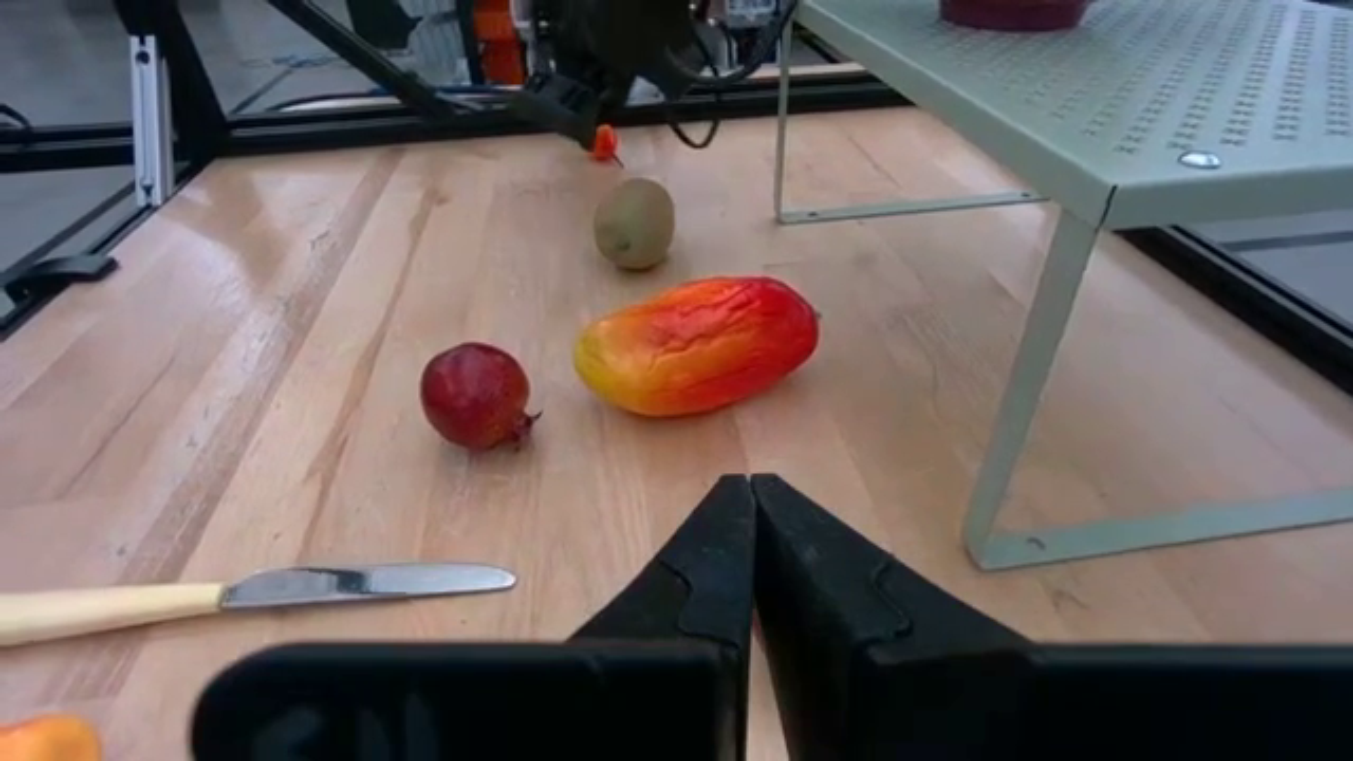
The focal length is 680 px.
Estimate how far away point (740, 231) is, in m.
0.503
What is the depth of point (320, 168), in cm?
63.6
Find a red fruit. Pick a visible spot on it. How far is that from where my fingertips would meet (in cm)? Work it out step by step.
Where the fingertips would meet: at (747, 498), depth ≈ 10.9 cm
Red fruit: at (476, 387), depth ≈ 30.3 cm
Ahead = object depth − fingertip depth = 30.3 − 10.9 = 19.4 cm
Right of the fingertips ≈ -10.2 cm
Down from the fingertips ≈ -1.6 cm
Straight-line distance = √(ahead² + right² + down²) = √(19.4² + (-10.2)² + (-1.6)²) = 22.0 cm
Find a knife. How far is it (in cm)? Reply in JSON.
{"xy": [45, 616], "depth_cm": 24.8}
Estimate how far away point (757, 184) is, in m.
0.570
